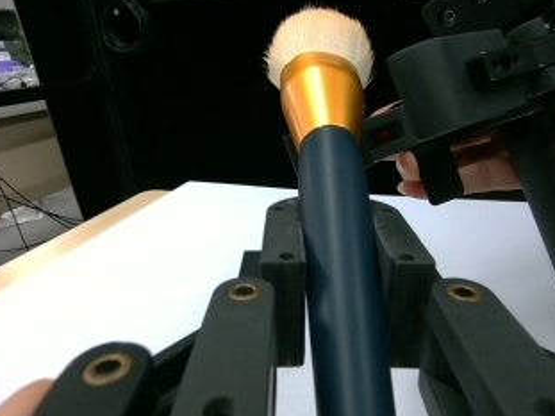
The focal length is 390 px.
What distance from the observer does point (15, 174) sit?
1583mm

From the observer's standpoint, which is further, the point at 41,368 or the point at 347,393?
the point at 41,368

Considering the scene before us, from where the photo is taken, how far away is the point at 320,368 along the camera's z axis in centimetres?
7.6

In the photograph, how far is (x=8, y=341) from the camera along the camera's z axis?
1.069 feet

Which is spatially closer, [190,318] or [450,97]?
[450,97]

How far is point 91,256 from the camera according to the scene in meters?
0.451

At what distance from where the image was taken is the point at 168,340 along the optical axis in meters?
0.309

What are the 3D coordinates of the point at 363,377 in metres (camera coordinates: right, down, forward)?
(0.016, 0.032, 0.072)

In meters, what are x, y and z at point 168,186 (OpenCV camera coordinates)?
(-0.406, -0.081, 1.481)

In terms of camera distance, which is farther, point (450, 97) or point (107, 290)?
point (107, 290)

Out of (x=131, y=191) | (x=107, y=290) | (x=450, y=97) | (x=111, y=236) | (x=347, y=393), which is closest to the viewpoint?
(x=347, y=393)

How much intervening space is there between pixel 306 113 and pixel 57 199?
1976 millimetres

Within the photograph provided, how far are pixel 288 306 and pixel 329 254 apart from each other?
15 millimetres

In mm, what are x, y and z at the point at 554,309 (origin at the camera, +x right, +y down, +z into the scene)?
(217, 80, 291)

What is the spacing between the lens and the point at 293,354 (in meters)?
0.079

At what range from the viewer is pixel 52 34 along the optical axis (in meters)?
1.220

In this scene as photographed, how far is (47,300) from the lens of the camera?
0.377 m

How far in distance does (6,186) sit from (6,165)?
3.28 inches

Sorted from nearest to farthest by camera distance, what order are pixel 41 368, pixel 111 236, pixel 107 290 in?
pixel 41 368, pixel 107 290, pixel 111 236

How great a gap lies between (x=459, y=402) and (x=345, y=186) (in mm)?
50

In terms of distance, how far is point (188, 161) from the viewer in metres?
1.391

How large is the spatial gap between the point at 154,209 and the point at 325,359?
1.709 ft
